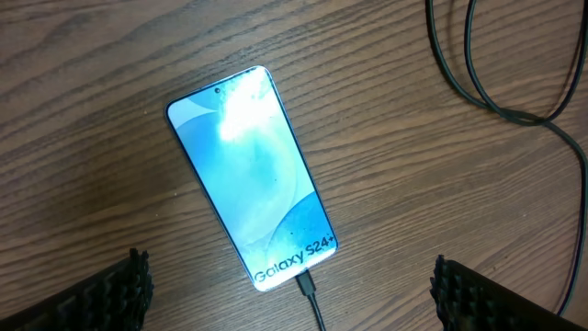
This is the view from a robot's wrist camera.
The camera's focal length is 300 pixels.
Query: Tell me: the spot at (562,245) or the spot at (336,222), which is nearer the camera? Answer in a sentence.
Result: Weighing the spot at (562,245) against the spot at (336,222) for camera distance, the nearer is the spot at (336,222).
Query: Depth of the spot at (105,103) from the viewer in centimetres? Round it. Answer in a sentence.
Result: The spot at (105,103) lies at roughly 19 cm from the camera.
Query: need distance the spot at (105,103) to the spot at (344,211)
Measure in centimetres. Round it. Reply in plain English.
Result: Straight-line distance, the spot at (105,103) to the spot at (344,211): 19 cm.
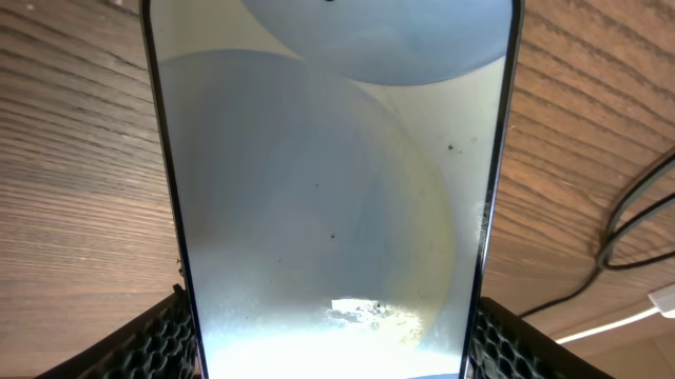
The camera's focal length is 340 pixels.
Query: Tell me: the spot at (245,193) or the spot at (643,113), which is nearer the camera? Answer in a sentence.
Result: Weighing the spot at (245,193) against the spot at (643,113) for camera distance, the nearer is the spot at (245,193).
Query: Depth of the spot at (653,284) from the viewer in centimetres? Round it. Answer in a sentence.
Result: The spot at (653,284) lies at roughly 36 cm from the camera.
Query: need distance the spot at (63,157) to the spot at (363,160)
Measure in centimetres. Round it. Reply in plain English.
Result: Straight-line distance, the spot at (63,157) to the spot at (363,160): 10 cm.
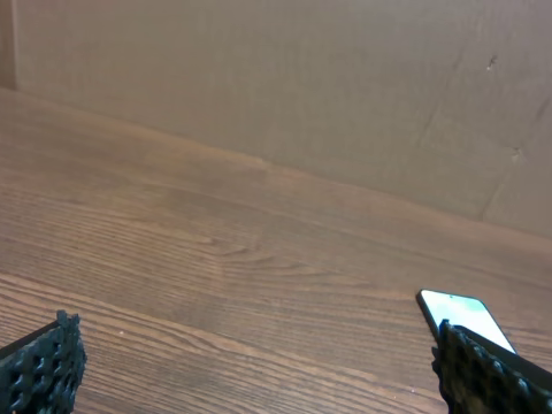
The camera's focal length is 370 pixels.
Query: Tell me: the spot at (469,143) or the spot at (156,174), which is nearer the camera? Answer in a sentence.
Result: Weighing the spot at (469,143) against the spot at (156,174) for camera distance, the nearer is the spot at (156,174).
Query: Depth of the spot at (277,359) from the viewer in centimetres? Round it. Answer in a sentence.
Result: The spot at (277,359) lies at roughly 29 cm from the camera.
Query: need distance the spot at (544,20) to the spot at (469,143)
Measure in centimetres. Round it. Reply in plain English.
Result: Straight-line distance, the spot at (544,20) to the spot at (469,143): 18 cm.
